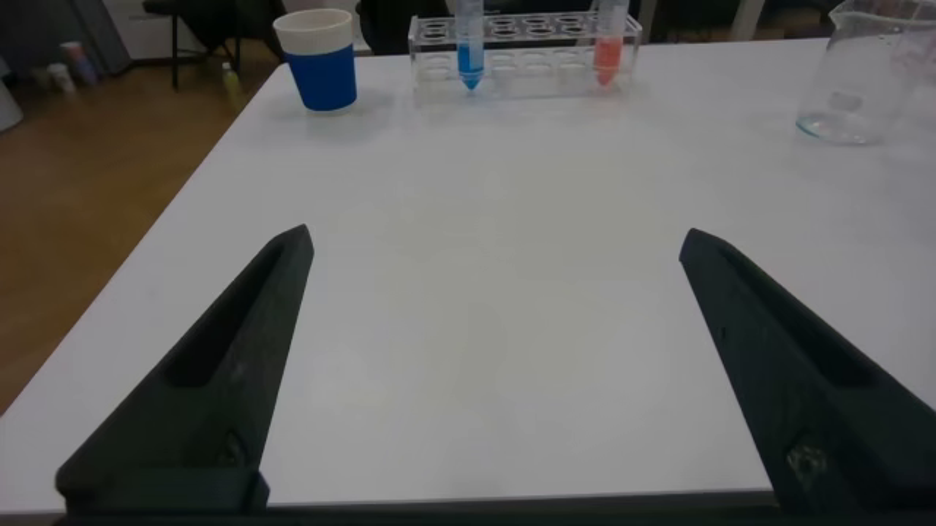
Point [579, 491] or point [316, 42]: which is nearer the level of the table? Point [579, 491].
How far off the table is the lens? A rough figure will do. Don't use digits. Two hundred twenty-two millimetres.
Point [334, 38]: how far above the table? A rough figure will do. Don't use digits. Seventy-nine millimetres.
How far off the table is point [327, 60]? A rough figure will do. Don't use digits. Sixty millimetres.
